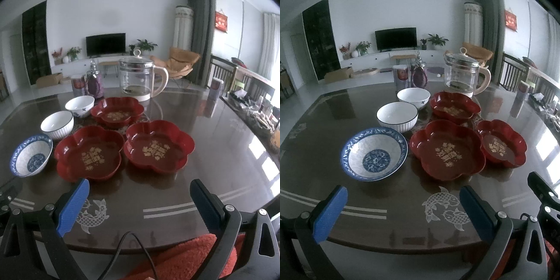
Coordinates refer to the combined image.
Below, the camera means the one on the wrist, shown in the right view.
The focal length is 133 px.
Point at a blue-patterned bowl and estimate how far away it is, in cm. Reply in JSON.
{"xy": [374, 153], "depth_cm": 33.1}
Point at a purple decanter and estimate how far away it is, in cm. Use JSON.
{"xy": [419, 74], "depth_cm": 47.8}
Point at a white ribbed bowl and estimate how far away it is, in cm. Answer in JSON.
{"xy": [397, 116], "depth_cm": 38.9}
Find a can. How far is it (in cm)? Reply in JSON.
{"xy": [400, 76], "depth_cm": 49.1}
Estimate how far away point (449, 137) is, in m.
0.347
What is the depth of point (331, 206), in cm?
7.6
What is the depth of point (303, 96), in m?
2.329
